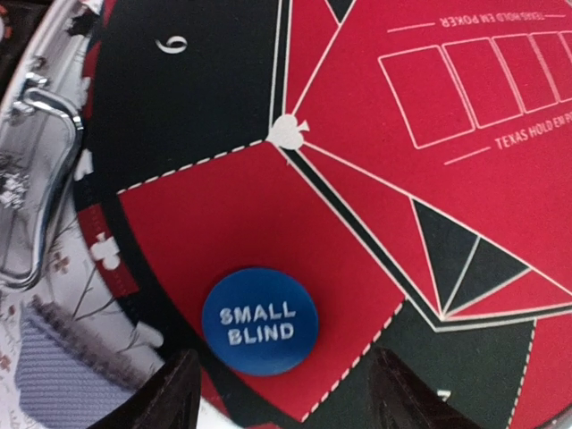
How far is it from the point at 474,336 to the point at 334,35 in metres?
0.16

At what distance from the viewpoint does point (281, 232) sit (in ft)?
0.40

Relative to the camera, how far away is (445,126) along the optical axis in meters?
0.12

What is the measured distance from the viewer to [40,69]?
10.5cm

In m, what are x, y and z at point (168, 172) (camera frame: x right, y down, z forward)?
(-0.048, -0.016, 0.120)

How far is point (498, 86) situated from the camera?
0.12 m

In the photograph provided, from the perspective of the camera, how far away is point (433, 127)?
12.2 centimetres

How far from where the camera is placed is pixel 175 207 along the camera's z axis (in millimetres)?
121

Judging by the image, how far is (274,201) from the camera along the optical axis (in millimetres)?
123

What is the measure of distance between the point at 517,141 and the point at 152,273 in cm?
18.5

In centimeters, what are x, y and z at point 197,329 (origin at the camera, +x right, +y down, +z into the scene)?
(-3.7, 5.2, 12.3)

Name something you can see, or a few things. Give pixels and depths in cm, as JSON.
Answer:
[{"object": "big round red-and-black mat", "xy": [223, 206], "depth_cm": 12.2}, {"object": "blue round button", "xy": [259, 320], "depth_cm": 12.0}]

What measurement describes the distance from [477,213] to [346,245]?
0.214ft

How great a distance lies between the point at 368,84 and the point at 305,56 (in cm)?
3.0

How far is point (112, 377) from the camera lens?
0.341 feet
